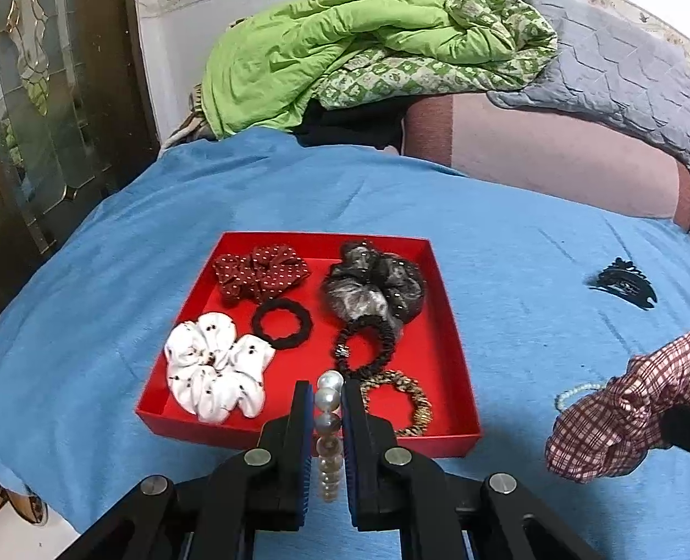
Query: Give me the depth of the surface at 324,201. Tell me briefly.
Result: Close to 497 millimeters.
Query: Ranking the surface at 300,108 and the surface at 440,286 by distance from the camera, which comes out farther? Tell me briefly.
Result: My answer is the surface at 300,108.
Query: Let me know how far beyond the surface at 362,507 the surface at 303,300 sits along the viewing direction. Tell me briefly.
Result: Just about 265 millimeters.
